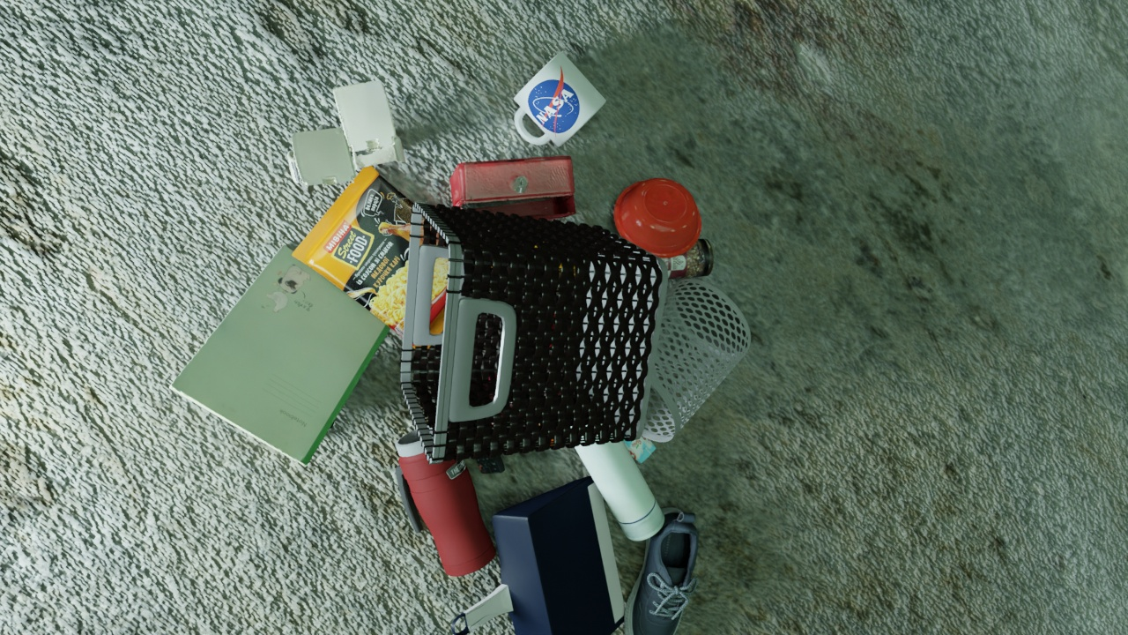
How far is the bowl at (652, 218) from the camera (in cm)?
114.9
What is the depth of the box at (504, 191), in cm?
109.0
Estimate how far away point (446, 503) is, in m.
1.083
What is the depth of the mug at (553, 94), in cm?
111.7
